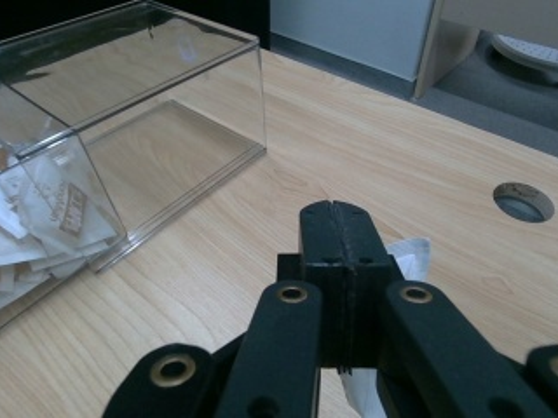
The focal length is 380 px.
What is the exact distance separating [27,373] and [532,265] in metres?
0.347

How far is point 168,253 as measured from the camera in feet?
0.964

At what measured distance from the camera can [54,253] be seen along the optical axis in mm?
258

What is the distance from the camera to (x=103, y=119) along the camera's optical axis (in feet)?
0.745

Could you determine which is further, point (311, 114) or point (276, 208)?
point (311, 114)

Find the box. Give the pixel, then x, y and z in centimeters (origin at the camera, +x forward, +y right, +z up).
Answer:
(147, 105), at (24.5, -8.3, 6.6)

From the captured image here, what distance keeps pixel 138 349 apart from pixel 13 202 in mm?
126

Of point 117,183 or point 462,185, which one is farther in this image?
point 462,185

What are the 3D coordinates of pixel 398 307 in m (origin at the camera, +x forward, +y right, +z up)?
(0.066, 0.021, -0.017)

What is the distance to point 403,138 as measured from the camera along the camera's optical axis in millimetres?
383

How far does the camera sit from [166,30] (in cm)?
37.0

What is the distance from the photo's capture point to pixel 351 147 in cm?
37.7

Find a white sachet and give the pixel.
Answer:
[408, 253]

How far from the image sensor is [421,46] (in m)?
1.387

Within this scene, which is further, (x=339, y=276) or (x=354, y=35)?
(x=354, y=35)

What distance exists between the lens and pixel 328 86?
0.461 metres

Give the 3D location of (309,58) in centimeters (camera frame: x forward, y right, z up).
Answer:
(171.8, 14.1, 68.7)

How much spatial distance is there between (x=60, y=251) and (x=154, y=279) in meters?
0.063

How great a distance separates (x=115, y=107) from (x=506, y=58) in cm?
205.4
